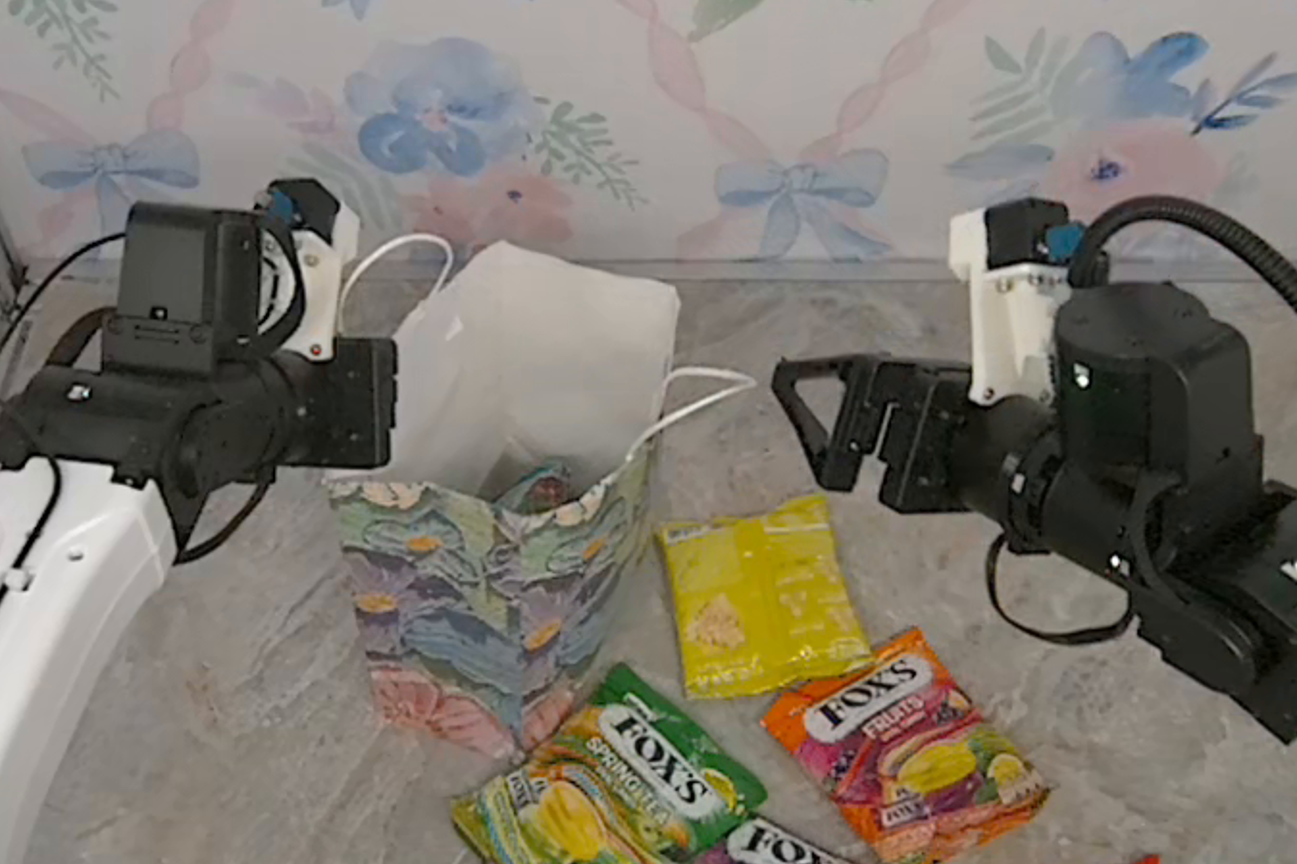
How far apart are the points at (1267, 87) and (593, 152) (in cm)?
53.3
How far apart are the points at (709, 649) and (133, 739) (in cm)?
39.1
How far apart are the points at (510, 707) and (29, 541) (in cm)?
42.8
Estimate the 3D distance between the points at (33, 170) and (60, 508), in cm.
75.0
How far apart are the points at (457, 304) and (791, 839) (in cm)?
39.1
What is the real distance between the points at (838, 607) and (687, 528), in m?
0.124
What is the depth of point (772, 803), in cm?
92.8
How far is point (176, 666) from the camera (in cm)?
99.3
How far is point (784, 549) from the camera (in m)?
1.020
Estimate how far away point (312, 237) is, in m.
0.731
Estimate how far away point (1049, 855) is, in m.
0.912
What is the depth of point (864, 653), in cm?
98.5
